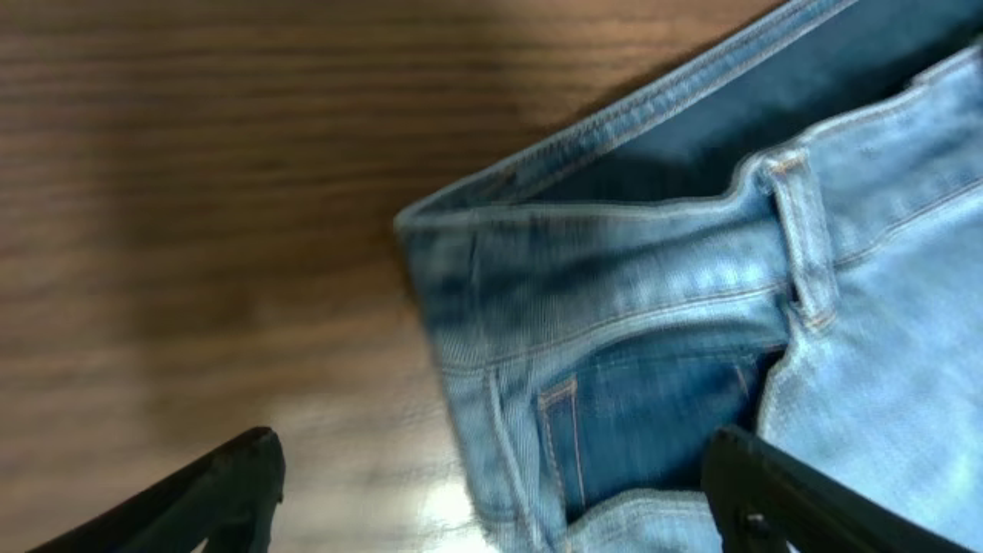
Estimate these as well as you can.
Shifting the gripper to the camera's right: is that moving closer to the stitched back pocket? yes
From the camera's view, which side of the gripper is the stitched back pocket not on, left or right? left
